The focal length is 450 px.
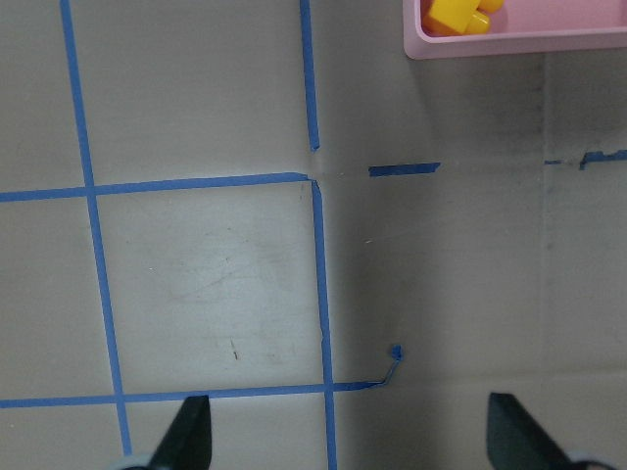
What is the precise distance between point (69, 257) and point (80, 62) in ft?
0.673

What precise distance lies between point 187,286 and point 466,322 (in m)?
0.310

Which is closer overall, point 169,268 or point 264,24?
point 264,24

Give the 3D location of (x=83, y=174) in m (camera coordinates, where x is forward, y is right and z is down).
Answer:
(0.480, -0.246, -0.066)

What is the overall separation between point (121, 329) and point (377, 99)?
0.374m

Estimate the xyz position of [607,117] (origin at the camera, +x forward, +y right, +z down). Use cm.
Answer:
(46.3, 29.8, -12.3)

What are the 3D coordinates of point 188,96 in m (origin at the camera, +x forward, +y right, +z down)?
(0.466, -0.131, -0.144)

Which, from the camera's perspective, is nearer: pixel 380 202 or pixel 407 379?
pixel 380 202

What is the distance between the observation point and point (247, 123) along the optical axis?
1.540ft

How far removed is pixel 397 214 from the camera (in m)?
0.483

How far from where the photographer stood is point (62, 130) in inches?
18.63

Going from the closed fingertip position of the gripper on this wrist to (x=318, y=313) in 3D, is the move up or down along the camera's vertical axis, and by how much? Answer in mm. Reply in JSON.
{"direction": "down", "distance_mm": 28}

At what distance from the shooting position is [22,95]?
1.534ft

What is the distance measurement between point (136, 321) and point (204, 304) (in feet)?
0.260

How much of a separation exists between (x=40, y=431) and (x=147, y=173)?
33.2 centimetres

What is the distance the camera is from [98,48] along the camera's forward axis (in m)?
0.459

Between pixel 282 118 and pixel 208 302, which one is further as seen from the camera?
pixel 208 302

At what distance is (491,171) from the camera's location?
0.474 m

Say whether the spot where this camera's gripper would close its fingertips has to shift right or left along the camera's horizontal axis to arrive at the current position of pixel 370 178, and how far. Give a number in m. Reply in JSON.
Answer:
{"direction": "right", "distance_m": 0.045}

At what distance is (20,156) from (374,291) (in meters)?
0.404

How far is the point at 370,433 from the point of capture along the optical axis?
1.718 feet

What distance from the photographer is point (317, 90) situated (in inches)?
18.23

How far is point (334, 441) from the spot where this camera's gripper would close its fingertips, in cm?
40.8

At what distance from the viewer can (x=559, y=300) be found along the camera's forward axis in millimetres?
495

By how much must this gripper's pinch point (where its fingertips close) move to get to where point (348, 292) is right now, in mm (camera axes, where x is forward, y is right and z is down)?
(337, 23, 3)
